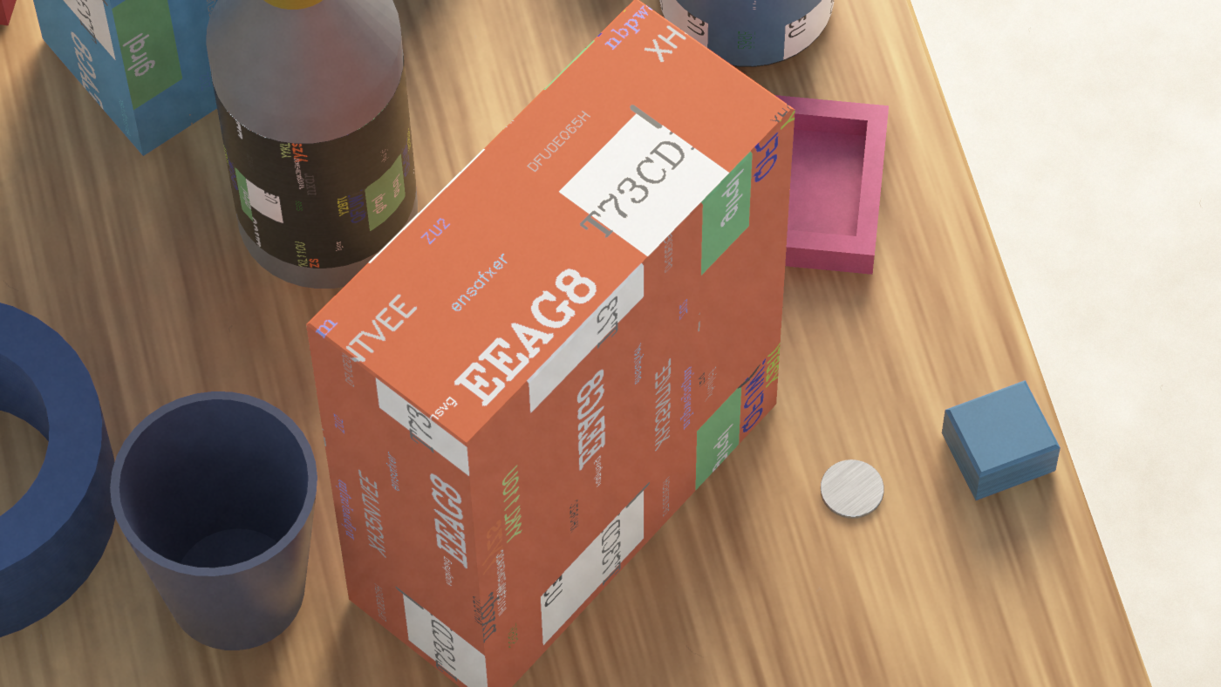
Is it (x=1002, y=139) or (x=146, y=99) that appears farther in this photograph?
(x=1002, y=139)

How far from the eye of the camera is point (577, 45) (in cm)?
147.1

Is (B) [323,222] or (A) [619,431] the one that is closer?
(A) [619,431]

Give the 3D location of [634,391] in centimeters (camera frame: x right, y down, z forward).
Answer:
(0.8, 1.6, 126.2)

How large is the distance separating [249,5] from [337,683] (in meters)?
0.234

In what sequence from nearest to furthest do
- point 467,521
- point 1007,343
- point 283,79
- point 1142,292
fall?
1. point 467,521
2. point 283,79
3. point 1007,343
4. point 1142,292

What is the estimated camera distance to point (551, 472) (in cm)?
124.4

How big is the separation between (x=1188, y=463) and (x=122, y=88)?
0.918 meters

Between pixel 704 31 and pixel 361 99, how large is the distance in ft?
0.577

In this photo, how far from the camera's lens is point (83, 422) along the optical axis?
134.2cm

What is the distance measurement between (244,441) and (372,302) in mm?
152

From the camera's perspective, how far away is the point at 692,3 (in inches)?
56.59

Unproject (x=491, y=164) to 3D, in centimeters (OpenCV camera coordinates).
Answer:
(-3.7, -5.6, 121.5)

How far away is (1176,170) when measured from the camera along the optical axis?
7.422 feet

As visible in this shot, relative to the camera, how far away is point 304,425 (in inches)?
54.91

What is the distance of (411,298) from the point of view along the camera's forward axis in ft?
3.910

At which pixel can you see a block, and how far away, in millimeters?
[1000,440], 1367 millimeters

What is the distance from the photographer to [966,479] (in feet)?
4.522

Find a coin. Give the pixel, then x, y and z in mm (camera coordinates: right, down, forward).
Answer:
(852,488), at (85, 51, 1379)
